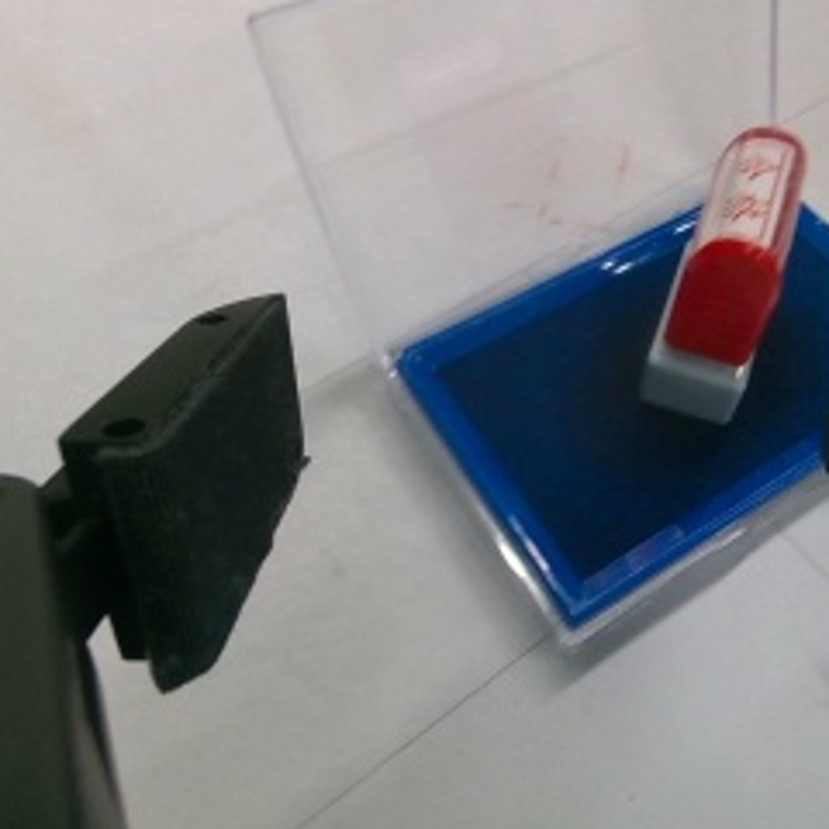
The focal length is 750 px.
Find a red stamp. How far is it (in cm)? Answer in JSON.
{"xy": [723, 288], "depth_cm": 15.1}
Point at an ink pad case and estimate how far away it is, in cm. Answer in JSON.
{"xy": [630, 450], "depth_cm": 18.3}
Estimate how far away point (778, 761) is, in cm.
16.0
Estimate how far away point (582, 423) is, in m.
0.19
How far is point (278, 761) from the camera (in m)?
0.16
